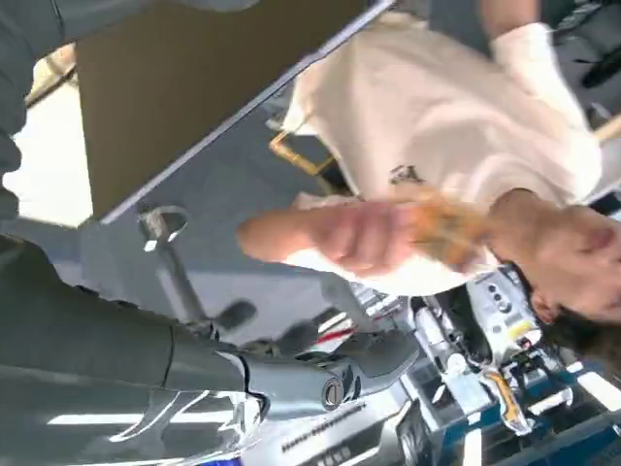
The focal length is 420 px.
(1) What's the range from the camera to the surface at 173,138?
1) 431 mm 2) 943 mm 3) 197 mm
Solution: 3
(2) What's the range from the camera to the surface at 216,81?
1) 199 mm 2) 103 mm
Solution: 1
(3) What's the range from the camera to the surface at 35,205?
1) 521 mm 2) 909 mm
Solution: 1
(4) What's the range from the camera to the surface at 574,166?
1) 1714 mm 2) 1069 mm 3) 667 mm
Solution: 3
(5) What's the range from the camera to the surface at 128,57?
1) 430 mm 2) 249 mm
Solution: 2
